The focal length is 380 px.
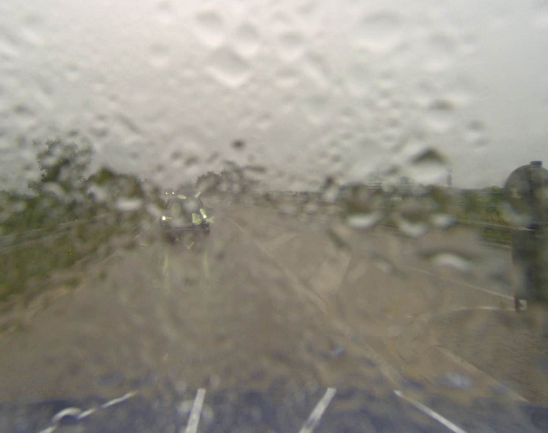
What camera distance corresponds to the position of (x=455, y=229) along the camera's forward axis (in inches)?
575

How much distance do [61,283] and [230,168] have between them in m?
71.5

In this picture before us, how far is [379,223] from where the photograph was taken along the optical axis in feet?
59.8

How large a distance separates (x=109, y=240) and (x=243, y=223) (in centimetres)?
841

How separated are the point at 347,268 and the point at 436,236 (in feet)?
22.7

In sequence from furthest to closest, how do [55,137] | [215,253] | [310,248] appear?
[55,137]
[310,248]
[215,253]

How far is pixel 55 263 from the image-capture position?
7397mm

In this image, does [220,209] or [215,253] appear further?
[220,209]

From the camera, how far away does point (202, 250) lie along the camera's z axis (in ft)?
36.2

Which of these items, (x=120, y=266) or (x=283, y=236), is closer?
(x=120, y=266)

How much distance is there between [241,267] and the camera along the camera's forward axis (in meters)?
8.64

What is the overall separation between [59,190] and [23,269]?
16.4 m

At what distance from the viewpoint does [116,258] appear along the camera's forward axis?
9552 mm

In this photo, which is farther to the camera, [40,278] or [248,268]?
[248,268]

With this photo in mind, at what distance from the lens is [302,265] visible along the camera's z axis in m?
8.91

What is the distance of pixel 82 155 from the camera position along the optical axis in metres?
20.5

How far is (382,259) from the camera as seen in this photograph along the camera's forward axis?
977cm

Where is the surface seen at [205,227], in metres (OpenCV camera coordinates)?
(-2.68, 0.41, 14.37)

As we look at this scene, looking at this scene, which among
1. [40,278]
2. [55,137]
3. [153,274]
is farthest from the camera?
[55,137]

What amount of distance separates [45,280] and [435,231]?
42.6 ft

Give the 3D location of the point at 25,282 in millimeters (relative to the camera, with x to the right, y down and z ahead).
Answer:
(-3967, 1072, 5557)

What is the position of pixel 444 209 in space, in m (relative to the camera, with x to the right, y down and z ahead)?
(8.17, -0.38, 21.06)

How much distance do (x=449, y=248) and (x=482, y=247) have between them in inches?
95.4
